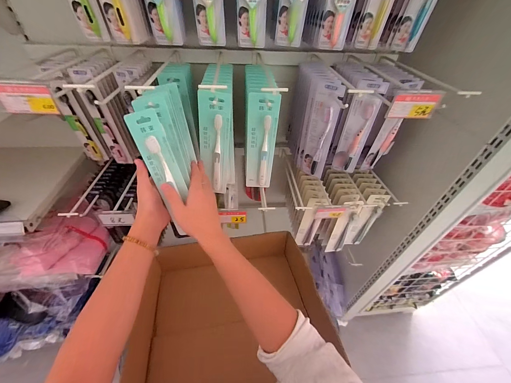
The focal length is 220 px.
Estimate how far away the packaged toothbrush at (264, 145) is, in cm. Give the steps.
Opposite edges: (264, 92), (258, 187)
True size parallel to the image plane ~ 20.6 cm
Size in pixels = sqrt((264 - 258)**2 + (187 - 92)**2) = 95 px
Distance = focal length * true size / size in pixels = 220 * 20.6 / 95 = 47.7 cm
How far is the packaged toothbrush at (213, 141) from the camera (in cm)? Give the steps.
Opposite edges: (215, 90), (217, 193)
True size parallel to the image plane ~ 21.3 cm
Size in pixels = sqrt((217 - 215)**2 + (193 - 90)**2) = 103 px
Distance = focal length * true size / size in pixels = 220 * 21.3 / 103 = 45.5 cm
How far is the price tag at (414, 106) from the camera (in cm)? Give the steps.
Opposite edges: (385, 117), (443, 93)
True size parallel to the image plane ~ 10.2 cm
Size in pixels = sqrt((443 - 385)**2 + (117 - 93)**2) = 63 px
Distance = focal length * true size / size in pixels = 220 * 10.2 / 63 = 35.6 cm
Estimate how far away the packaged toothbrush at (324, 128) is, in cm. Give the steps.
Opposite edges: (329, 81), (315, 176)
True size parallel to the image plane ~ 21.9 cm
Size in pixels = sqrt((329 - 315)**2 + (176 - 81)**2) = 96 px
Distance = focal length * true size / size in pixels = 220 * 21.9 / 96 = 50.2 cm
